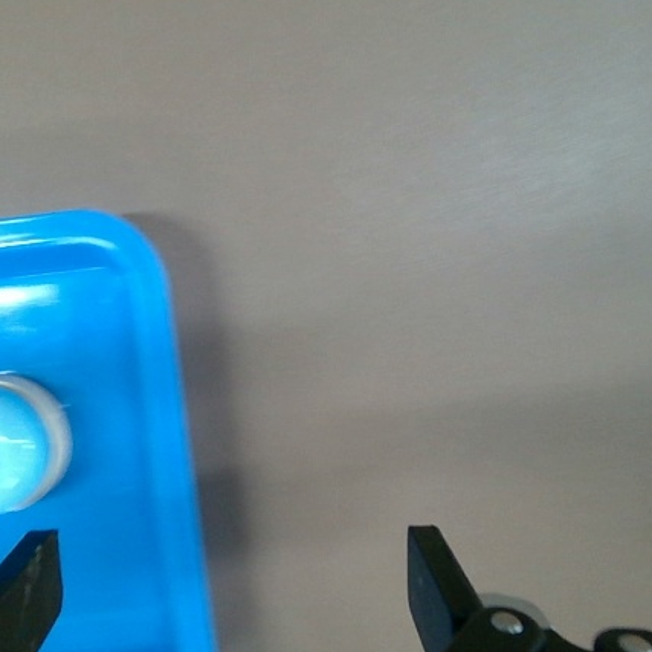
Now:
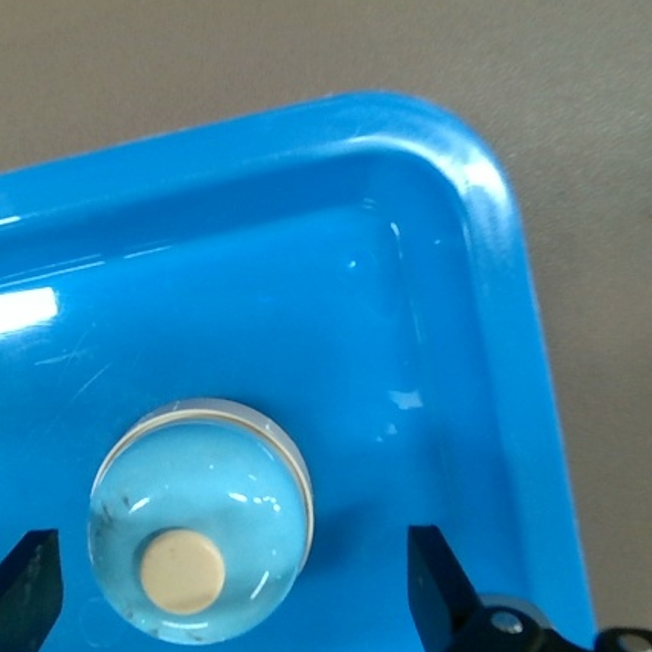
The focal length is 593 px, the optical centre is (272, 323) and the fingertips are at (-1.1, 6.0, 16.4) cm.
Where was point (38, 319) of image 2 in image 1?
out of view
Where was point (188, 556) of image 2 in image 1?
out of view
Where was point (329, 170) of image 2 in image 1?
[66, 251]
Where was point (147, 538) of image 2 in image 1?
out of view
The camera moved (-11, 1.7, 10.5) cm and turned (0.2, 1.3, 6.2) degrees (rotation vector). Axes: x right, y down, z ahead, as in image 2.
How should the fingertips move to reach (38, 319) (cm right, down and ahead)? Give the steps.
Same point in image 1: out of view, so can't triangulate
Depth by eye ~ 17.6 cm
Right of the camera = (x - centre x) * depth / focal length = (38 - 272) * 17.6 / 593 = -6.9 cm
Down from the camera = (y - centre y) * depth / focal length = (319 - 323) * 17.6 / 593 = -0.1 cm
From the fingertips = (right, down, depth) - fingertips = (-6.9, -0.1, 17.6) - (-1.1, 6.0, 16.4) = (-5.8, -6.1, 1.2) cm
Would the fingertips close on that exact spot? no
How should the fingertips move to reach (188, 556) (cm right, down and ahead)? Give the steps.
Same point in image 1: out of view, so can't triangulate
Depth by eye ~ 14.4 cm
Right of the camera = (x - centre x) * depth / focal length = (188 - 272) * 14.4 / 593 = -2.0 cm
Down from the camera = (y - centre y) * depth / focal length = (556 - 323) * 14.4 / 593 = 5.7 cm
From the fingertips = (right, down, depth) - fingertips = (-2.0, 5.7, 14.4) - (-1.1, 6.0, 16.4) = (-0.9, -0.3, -2.0) cm
Would the fingertips close on that exact spot? yes
